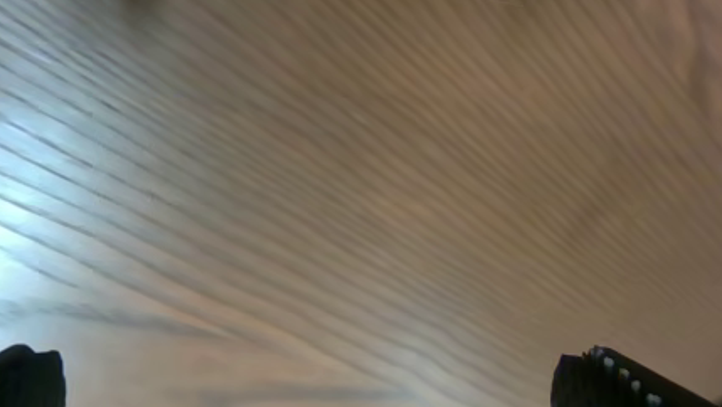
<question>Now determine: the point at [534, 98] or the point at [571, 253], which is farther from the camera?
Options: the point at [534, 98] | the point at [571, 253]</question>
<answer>the point at [571, 253]</answer>
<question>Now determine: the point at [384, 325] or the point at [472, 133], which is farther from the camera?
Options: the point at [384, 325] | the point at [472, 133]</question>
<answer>the point at [384, 325]</answer>
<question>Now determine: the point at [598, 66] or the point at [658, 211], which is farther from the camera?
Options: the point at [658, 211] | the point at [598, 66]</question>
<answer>the point at [658, 211]</answer>
